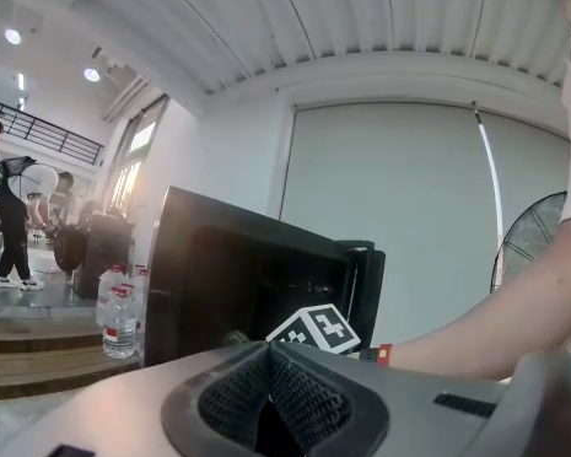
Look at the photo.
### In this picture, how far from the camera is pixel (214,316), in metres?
Around 0.487 metres

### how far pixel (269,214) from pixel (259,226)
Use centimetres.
Around 135.1 centimetres

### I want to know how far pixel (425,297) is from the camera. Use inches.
Around 46.1 inches

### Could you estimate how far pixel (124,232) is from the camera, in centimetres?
Around 167.5 centimetres

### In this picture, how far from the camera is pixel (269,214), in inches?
Around 62.9 inches

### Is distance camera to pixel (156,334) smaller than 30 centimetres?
Yes

